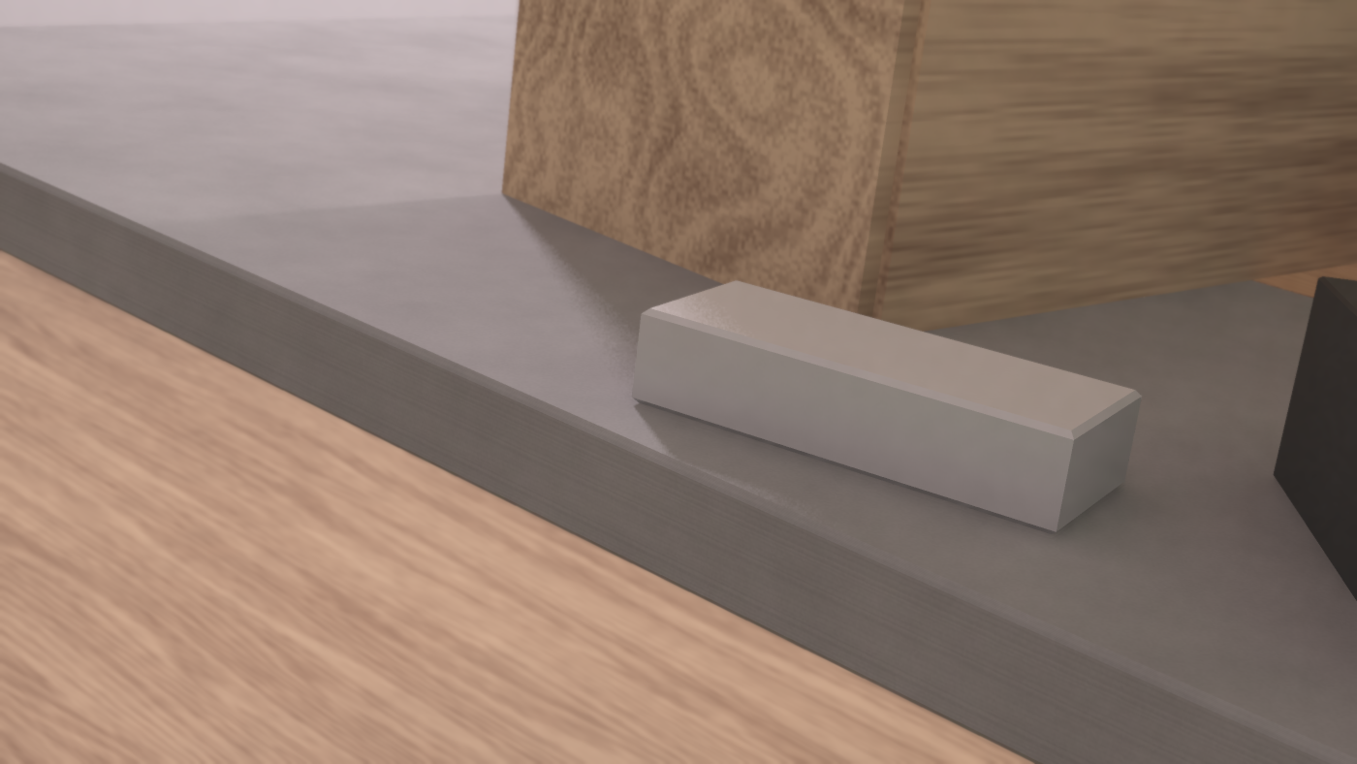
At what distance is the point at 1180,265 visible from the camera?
0.641 meters

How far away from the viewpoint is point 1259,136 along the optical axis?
0.648 m

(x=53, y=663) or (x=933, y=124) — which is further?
(x=53, y=663)

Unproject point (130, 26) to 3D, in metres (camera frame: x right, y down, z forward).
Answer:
(-0.258, -0.167, 0.901)

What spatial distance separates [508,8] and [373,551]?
179.7cm

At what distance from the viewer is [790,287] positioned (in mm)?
564

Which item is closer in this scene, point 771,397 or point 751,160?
point 771,397

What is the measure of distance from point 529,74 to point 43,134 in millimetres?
175

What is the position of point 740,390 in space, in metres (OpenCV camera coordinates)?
(0.015, 0.002, 0.453)

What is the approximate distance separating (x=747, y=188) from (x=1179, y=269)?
0.535 feet

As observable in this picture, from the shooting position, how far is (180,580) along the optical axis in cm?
218.4

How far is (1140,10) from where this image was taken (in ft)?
1.910

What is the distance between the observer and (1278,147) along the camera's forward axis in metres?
0.658

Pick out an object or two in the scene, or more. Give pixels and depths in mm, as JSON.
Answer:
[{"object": "block", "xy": [889, 401], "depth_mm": 433}]

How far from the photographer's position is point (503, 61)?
931 millimetres

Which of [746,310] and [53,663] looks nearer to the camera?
[746,310]

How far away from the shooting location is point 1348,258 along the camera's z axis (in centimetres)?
71.5

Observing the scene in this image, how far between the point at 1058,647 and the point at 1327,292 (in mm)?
132
